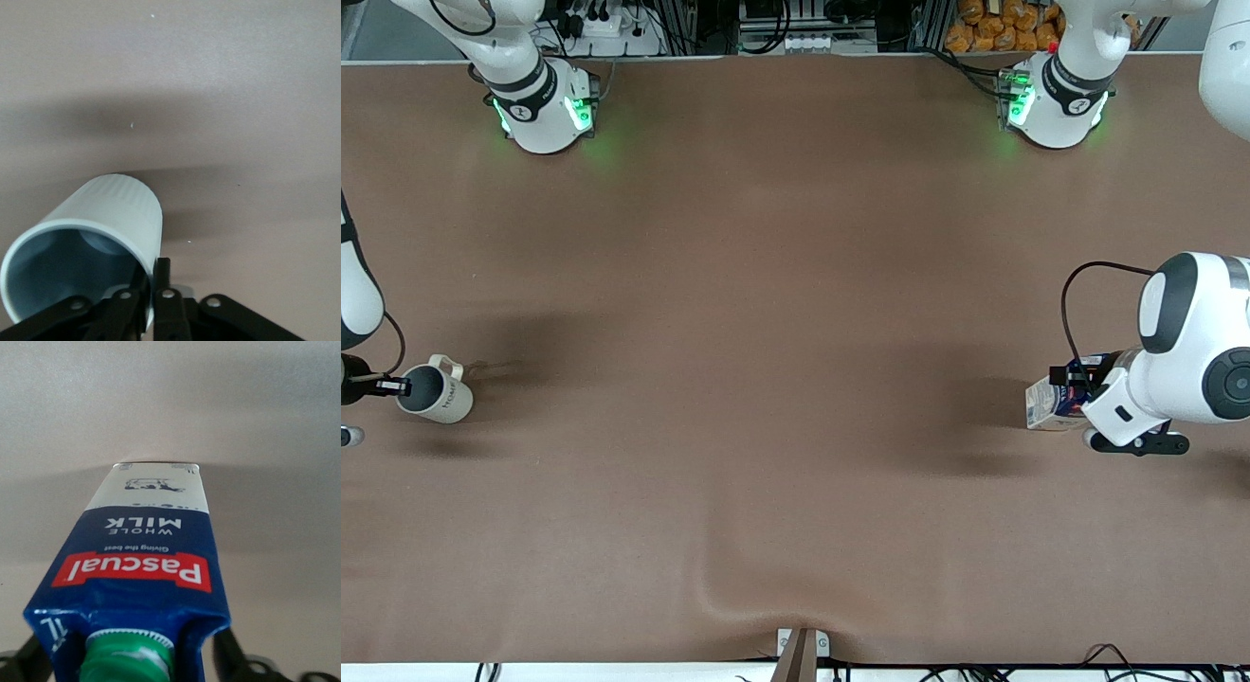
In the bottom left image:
left/right + up/down from the gripper's centerline to the carton @ 145,563
No need to be exact.
Answer: I'd say 1 cm to the right and 5 cm up.
If I'm looking through this camera, how far away is the carton @ 145,563? No need to be exact.
Answer: Maybe 11 cm.
